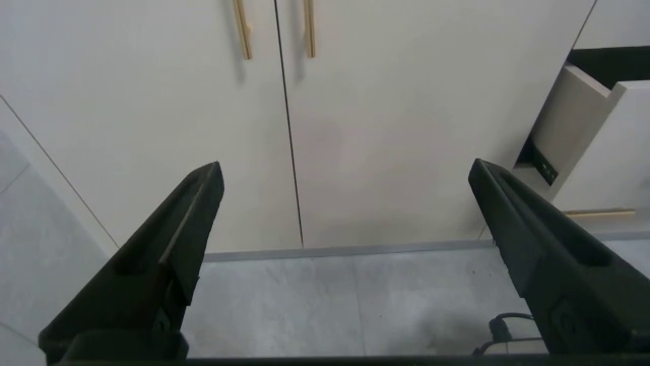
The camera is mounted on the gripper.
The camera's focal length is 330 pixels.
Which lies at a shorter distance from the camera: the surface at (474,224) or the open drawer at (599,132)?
The open drawer at (599,132) is closer.
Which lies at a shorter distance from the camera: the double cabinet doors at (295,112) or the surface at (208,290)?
The double cabinet doors at (295,112) is closer.
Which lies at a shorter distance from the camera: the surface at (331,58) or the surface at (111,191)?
The surface at (331,58) is closer.
